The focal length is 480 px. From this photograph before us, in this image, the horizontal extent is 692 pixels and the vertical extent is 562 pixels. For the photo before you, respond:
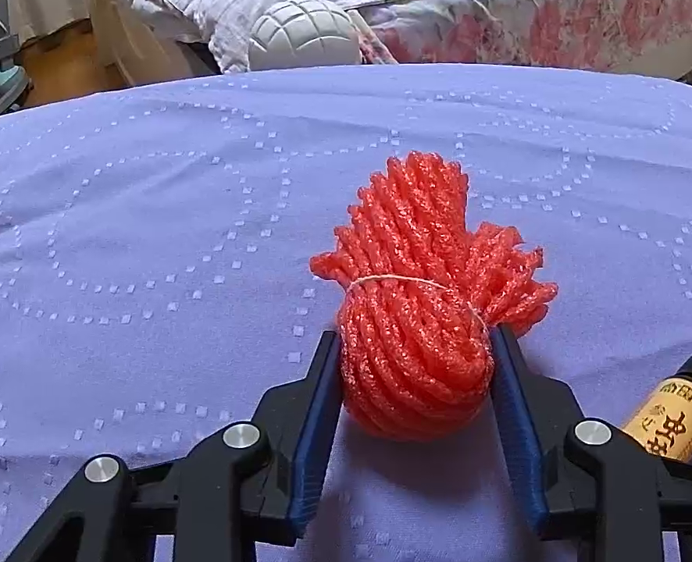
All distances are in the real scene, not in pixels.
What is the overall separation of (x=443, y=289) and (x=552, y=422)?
0.04 m

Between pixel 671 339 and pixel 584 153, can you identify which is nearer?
pixel 671 339

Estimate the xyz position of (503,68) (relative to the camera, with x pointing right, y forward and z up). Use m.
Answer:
(0.096, 0.266, 0.132)

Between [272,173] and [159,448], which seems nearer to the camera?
[159,448]

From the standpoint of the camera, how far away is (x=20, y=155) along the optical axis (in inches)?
9.39

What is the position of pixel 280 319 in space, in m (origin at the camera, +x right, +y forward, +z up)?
(-0.023, 0.162, -0.013)

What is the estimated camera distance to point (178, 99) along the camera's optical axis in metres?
0.26

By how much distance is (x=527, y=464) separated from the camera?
73 millimetres

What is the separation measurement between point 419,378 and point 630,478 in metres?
0.05

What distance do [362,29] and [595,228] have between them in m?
0.30

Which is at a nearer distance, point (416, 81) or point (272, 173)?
point (272, 173)

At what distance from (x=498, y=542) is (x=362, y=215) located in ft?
0.32

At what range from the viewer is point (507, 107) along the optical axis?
0.23 metres

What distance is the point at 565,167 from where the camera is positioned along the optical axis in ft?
0.66

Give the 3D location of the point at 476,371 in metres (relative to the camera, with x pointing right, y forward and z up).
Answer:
(0.028, 0.100, -0.020)

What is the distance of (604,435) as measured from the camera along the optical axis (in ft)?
0.23

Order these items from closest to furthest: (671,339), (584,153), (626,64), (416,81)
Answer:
(671,339)
(584,153)
(416,81)
(626,64)

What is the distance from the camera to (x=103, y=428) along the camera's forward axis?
0.14 meters

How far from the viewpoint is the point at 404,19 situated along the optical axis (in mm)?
409

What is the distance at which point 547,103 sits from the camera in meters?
0.24

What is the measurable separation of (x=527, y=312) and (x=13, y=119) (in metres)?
0.35

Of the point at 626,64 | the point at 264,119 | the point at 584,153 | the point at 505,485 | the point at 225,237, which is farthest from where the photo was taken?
the point at 626,64

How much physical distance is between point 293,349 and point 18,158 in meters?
0.22
